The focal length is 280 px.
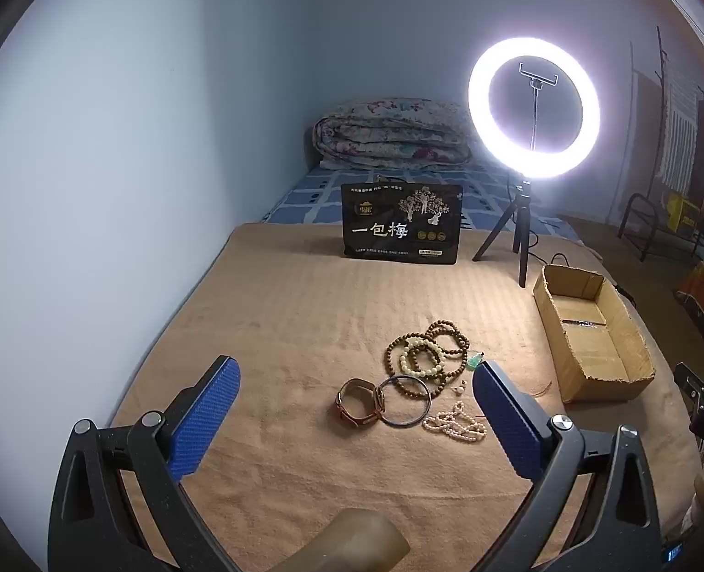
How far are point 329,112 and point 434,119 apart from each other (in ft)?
1.47

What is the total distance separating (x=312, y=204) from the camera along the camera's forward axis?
0.88m

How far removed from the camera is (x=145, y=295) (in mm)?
393

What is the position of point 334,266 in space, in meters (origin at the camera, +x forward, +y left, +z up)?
(0.562, 0.036, 0.038)

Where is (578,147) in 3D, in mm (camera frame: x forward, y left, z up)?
(342, -412, 248)

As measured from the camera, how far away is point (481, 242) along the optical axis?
623 mm

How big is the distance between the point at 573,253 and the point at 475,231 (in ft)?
0.98

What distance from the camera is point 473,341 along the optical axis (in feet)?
1.29

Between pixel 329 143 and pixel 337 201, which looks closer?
pixel 337 201

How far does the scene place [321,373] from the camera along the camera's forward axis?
364mm

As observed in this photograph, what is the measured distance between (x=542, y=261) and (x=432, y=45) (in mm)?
1260

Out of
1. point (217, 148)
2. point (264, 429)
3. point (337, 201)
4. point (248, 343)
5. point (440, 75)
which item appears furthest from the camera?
point (440, 75)

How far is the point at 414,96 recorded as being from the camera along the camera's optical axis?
120.0cm

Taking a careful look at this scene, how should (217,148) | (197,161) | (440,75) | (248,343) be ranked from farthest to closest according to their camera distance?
(440,75), (217,148), (197,161), (248,343)

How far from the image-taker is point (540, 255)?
0.58 meters

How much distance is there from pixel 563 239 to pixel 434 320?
22.00 inches

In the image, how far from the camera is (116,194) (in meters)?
0.30

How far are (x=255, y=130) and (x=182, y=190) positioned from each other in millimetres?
358

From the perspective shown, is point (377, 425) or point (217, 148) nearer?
point (377, 425)

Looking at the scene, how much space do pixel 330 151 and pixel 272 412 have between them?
110.6cm

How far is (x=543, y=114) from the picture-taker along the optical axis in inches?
13.52

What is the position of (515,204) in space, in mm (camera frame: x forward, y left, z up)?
(474, -320, 160)

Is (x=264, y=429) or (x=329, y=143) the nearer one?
(x=264, y=429)
